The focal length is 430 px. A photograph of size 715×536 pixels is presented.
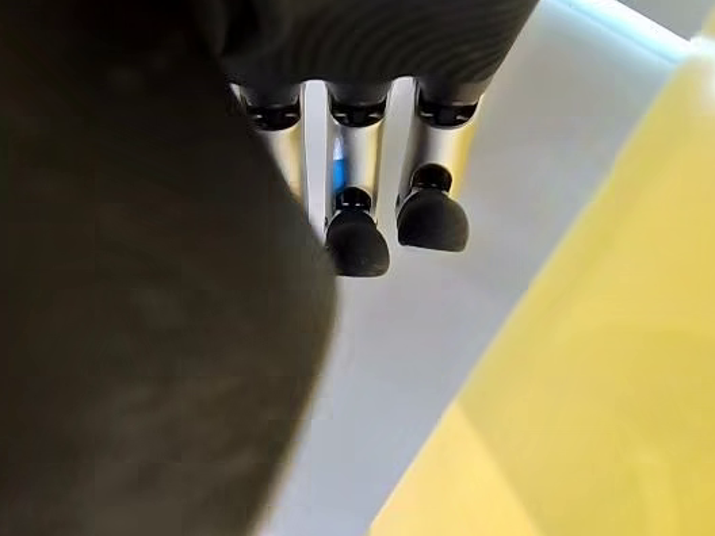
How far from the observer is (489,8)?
7.3cm

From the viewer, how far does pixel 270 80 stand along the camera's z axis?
84 millimetres

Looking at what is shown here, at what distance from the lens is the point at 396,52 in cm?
7.7

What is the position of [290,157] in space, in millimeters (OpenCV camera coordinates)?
(-22, -35, 138)

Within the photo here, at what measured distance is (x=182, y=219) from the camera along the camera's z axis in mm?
51

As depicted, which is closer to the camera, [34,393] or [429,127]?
[34,393]

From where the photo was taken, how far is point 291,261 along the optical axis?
61mm

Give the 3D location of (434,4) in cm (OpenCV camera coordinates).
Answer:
(1.2, -4.1, 6.9)

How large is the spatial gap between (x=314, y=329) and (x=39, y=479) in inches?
1.43

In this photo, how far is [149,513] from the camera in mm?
47

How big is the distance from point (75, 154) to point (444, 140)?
0.104 metres

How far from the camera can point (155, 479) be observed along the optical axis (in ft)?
0.157

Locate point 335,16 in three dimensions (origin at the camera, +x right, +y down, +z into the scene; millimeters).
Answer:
(-4, -39, 68)

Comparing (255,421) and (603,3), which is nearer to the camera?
(255,421)

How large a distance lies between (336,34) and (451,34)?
2.0 cm

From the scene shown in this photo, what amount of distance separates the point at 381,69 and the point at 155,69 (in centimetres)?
4.4

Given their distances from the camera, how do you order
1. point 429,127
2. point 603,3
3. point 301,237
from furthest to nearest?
1. point 603,3
2. point 429,127
3. point 301,237

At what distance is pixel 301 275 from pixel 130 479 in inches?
1.29

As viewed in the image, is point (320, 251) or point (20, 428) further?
point (320, 251)

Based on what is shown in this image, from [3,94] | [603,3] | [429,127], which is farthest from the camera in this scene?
[603,3]

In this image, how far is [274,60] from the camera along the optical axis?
0.075m

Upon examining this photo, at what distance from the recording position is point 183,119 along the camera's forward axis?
2.02 inches
